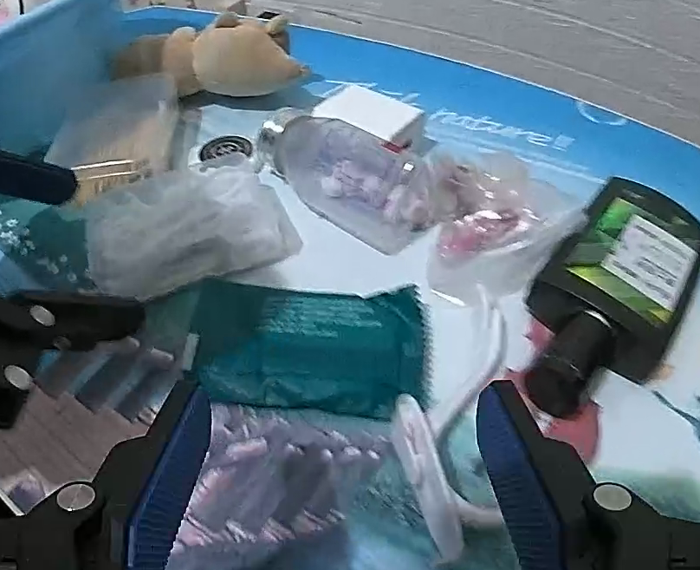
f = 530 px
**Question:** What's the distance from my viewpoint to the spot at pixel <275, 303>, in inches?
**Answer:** roughly 7.5 inches

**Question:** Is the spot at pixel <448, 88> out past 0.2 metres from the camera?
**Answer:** yes

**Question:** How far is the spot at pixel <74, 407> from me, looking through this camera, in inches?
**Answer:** roughly 6.9 inches

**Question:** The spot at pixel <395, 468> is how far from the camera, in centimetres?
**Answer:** roughly 16.2 centimetres

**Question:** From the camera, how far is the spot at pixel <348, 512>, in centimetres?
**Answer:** roughly 15.4 centimetres

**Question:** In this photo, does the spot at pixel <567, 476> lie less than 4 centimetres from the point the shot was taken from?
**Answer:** no

